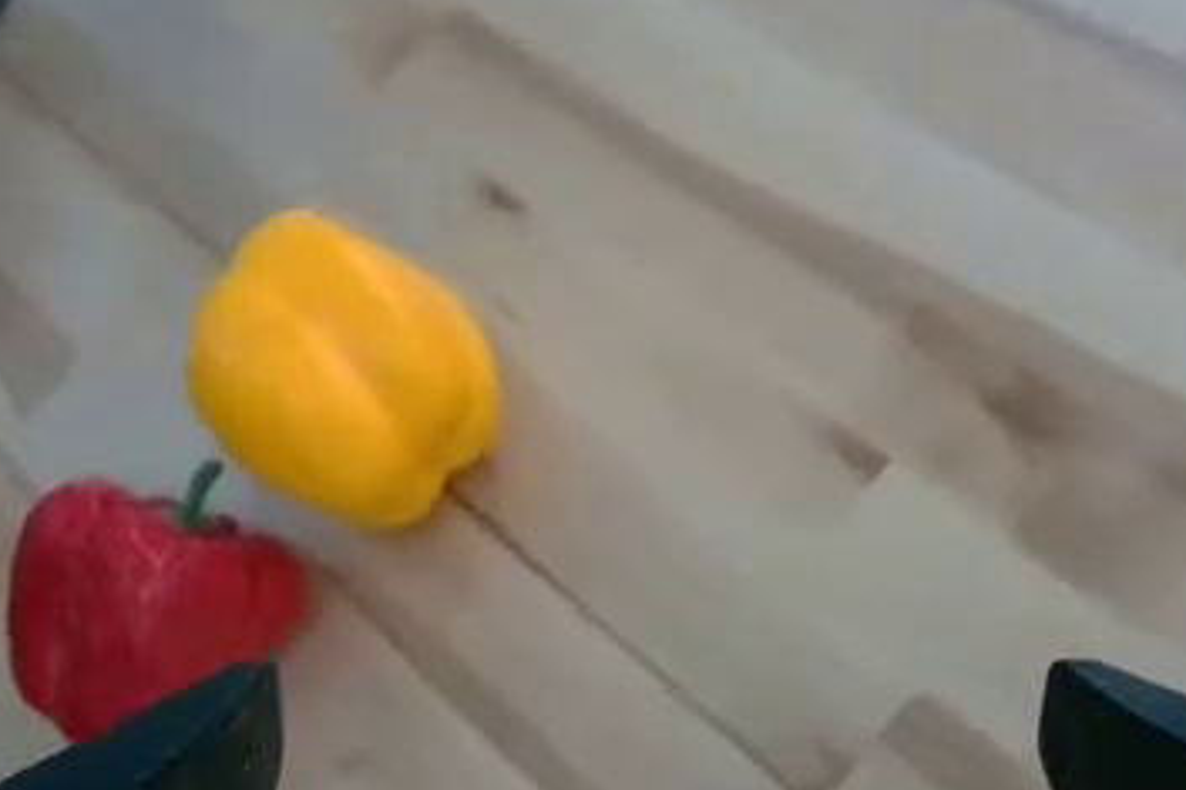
Is the width of the yellow pepper at (341, 361) under 4 cm?
Answer:
Nope.
Toward the yellow pepper at (341, 361): must the red pepper at (156, 593) shift left or right in the frame?
Answer:
Right.
To head to the yellow pepper at (341, 361), should the red pepper at (156, 593) move down or up in the image?
Answer:
Up.
